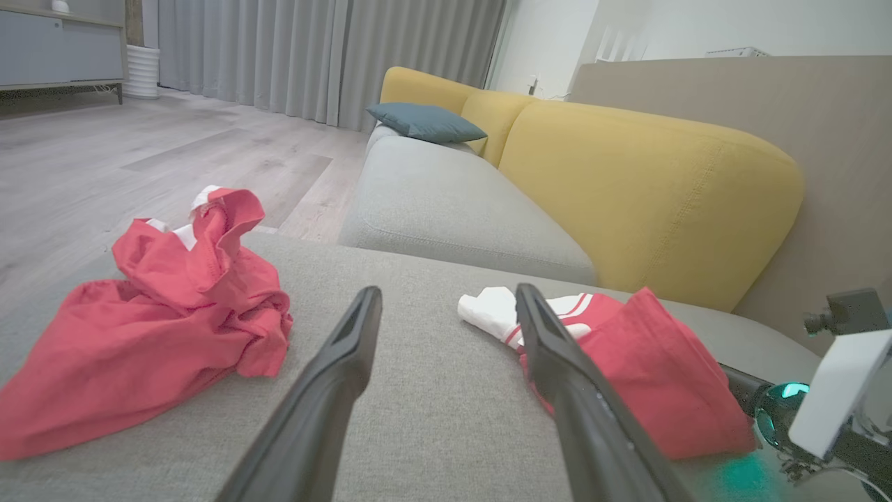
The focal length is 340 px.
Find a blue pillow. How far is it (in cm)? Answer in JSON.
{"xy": [426, 123], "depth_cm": 162.8}
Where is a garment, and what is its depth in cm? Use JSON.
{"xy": [150, 333], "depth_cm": 17.9}
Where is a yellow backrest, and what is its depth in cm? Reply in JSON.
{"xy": [670, 192], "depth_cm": 65.9}
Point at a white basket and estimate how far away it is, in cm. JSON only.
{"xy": [141, 86], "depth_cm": 240.0}
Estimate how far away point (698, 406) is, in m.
0.228
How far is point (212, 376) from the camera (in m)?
0.216
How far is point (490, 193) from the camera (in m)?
0.955
